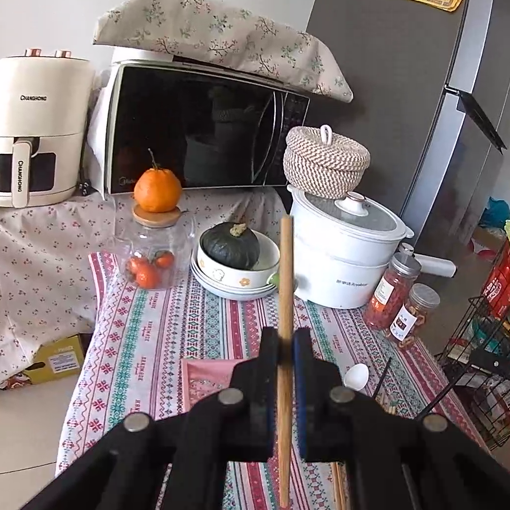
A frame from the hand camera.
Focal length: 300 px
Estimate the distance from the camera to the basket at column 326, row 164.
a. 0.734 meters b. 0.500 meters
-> b
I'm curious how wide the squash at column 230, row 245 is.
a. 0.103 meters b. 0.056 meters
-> a
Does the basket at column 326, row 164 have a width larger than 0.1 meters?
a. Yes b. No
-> a
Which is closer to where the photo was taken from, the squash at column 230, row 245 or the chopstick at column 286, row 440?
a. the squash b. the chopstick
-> b
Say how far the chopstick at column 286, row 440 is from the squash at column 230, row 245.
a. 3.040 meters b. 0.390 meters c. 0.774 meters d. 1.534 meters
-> b
